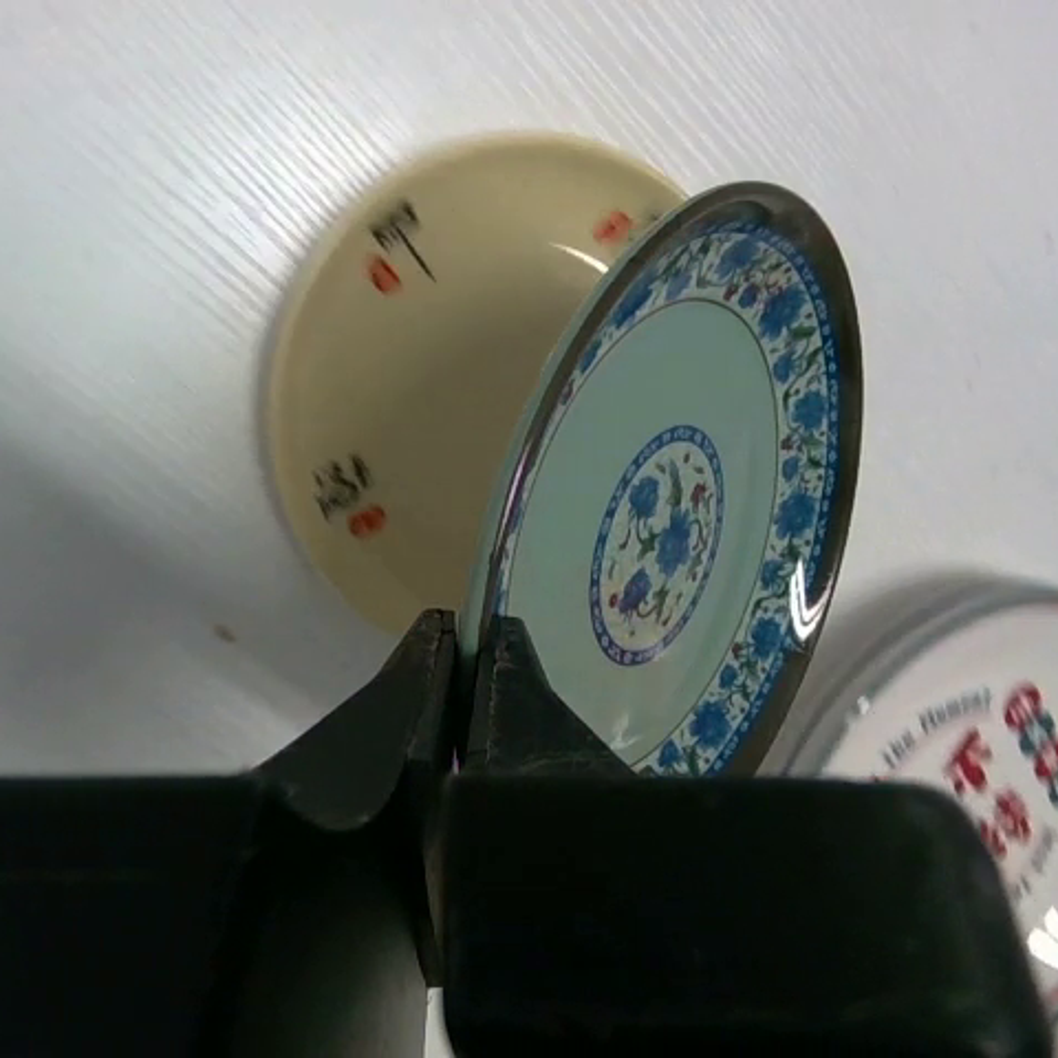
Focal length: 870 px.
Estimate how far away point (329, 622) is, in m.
0.253
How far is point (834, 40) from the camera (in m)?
0.269
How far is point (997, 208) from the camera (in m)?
0.302
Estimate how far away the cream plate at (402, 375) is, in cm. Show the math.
Physical size: about 13.5 cm
Edges: (311, 560), (543, 135)
Size in the image = sqrt((543 - 311)^2 + (560 - 135)^2) = 484 px
Distance from the camera = focal length * physical size / size in the image = 870 * 13.5 / 484 = 24.3 cm
